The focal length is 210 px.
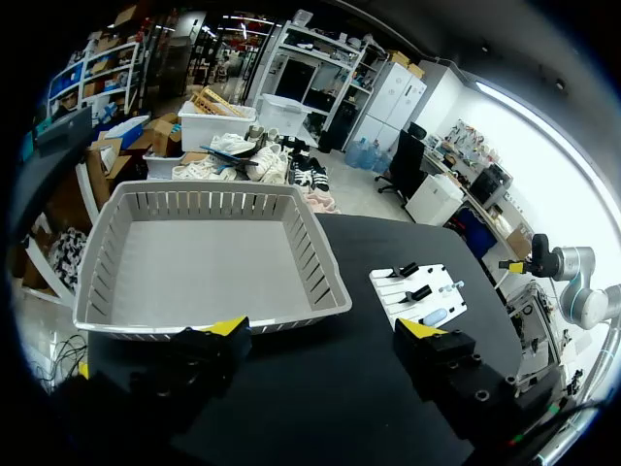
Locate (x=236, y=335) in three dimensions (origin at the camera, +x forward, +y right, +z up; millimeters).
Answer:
(86, -43, -44)

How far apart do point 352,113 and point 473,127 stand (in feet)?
7.17

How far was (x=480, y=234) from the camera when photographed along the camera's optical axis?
2.24 m

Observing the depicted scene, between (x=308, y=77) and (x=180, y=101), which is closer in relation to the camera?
(x=308, y=77)

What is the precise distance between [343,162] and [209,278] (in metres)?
3.04

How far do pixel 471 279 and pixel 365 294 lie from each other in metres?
0.50

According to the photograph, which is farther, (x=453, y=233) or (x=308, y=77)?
(x=308, y=77)

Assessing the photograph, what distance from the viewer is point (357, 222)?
1.679 ft

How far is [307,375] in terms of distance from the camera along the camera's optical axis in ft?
0.75

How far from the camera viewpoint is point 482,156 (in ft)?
7.74

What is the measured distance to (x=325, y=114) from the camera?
2685mm

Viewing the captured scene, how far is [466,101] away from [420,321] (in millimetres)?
4287

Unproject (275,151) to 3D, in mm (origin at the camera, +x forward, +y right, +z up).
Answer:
(949, -253, 472)

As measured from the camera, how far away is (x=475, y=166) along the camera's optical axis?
2.50 m

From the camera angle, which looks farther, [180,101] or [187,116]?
[180,101]

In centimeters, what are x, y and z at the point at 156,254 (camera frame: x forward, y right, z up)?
(24.2, -26.4, -1.6)

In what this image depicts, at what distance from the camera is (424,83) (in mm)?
2544

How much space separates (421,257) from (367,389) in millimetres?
396

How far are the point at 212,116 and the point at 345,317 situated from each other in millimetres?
993

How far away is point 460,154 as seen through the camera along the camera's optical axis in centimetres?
271.3

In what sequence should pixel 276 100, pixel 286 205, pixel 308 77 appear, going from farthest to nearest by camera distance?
1. pixel 308 77
2. pixel 276 100
3. pixel 286 205

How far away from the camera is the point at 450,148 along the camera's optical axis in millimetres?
2867

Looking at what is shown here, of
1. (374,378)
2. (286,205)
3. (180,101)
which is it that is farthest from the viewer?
(180,101)
